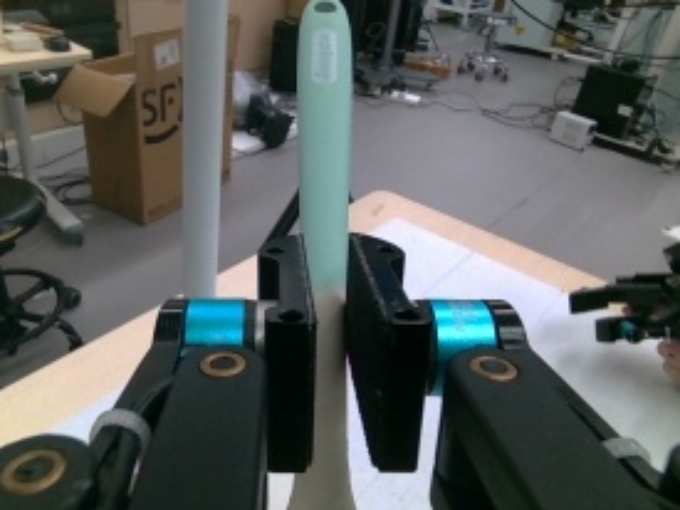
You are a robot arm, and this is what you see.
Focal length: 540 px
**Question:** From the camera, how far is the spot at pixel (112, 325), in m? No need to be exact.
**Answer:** 1.5 meters

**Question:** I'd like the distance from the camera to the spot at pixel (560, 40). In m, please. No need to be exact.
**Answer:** 5.2 meters

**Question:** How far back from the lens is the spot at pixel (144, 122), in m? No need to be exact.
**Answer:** 1.7 meters

